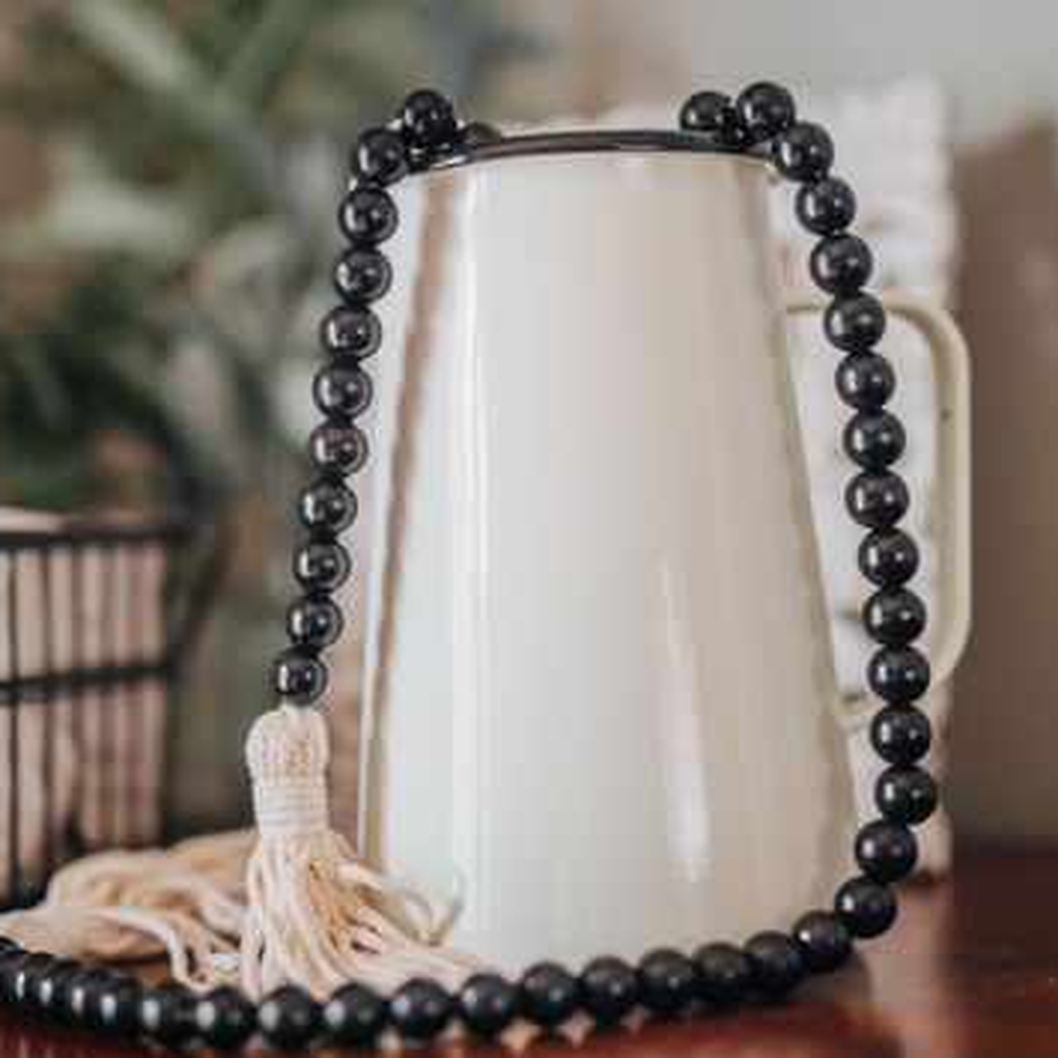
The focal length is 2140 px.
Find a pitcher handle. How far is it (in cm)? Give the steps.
Location: (946, 487)
Edge pixels: (928, 302), (940, 683)
Span in the image = √((940 − 928)² + (683 − 302)²) = 381 px
True span ≈ 10.6 cm
Distance = focal length × true span ÷ span in the image = 2140 × 10.6 ÷ 381 = 59.5 cm
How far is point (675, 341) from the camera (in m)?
0.549
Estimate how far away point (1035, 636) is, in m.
0.723
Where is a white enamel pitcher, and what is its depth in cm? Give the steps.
Location: (606, 561)
Edge pixels: (594, 138), (618, 955)
Span in the image = √((618 − 594)² + (955 − 138)²) = 817 px
True span ≈ 20.9 cm
Distance = focal length × true span ÷ span in the image = 2140 × 20.9 ÷ 817 = 54.7 cm
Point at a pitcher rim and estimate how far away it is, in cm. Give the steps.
Location: (585, 147)
Edge pixels: (412, 162), (767, 159)
Span in the image = √((767 − 412)² + (162 − 159)²) = 355 px
True span ≈ 9.1 cm
Distance = focal length × true span ÷ span in the image = 2140 × 9.1 ÷ 355 = 54.9 cm
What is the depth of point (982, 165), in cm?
73.0
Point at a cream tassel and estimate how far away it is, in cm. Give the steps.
Location: (320, 880)
Edge pixels: (254, 725), (374, 987)
Span in the image = √((374 − 254)² + (987 − 725)²) = 288 px
True span ≈ 7.4 cm
Distance = focal length × true span ÷ span in the image = 2140 × 7.4 ÷ 288 = 55.0 cm
